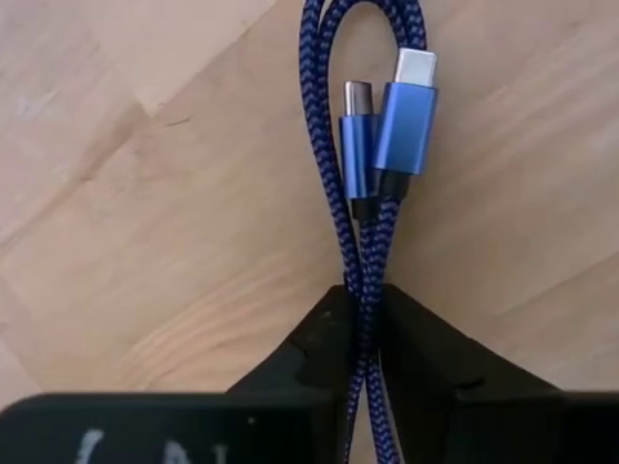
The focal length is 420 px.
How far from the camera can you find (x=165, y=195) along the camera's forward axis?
13.6cm

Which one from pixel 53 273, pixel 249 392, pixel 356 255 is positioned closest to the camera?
pixel 249 392

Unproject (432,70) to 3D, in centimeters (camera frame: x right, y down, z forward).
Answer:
(2.7, -3.5, 8.9)

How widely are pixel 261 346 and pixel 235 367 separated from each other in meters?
0.013

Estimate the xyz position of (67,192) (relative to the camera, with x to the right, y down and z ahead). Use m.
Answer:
(-0.081, -0.013, 0.143)

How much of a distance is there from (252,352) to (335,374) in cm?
8.6

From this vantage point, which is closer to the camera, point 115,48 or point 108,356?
point 115,48

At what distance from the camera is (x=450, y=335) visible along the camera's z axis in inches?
2.93

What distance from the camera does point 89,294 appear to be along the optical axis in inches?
5.92

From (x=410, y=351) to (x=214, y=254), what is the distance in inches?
3.21

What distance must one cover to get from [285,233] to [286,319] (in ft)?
0.094

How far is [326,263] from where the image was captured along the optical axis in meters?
0.130

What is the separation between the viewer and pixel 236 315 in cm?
14.1

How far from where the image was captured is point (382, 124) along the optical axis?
9.0 centimetres

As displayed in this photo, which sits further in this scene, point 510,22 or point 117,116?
point 117,116

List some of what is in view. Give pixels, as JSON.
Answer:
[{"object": "blue cable", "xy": [368, 168]}]

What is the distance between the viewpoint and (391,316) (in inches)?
3.39

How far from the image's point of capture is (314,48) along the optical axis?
4.02 inches
